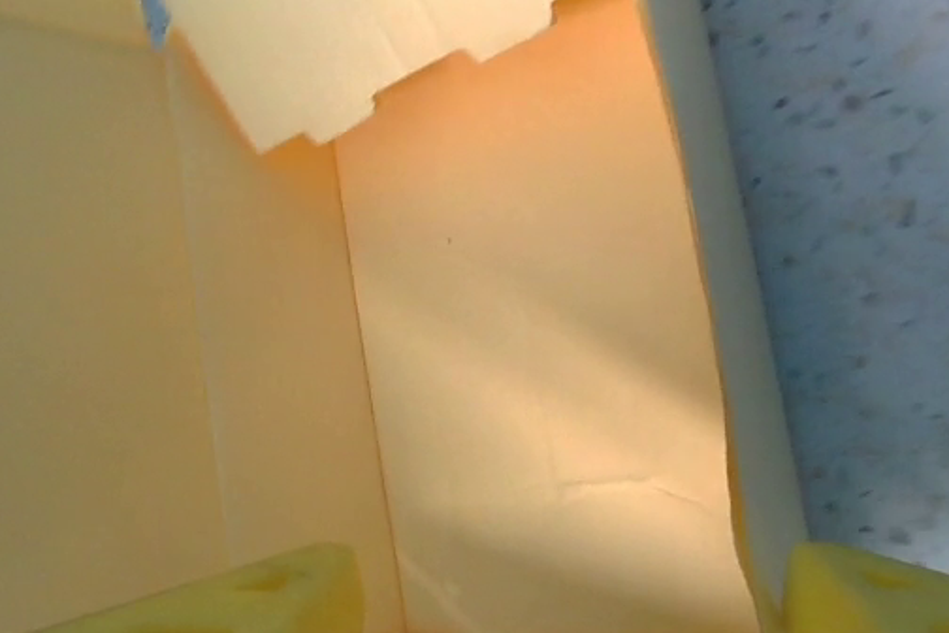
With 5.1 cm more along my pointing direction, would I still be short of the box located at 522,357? yes
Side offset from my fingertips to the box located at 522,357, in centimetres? left 1.0
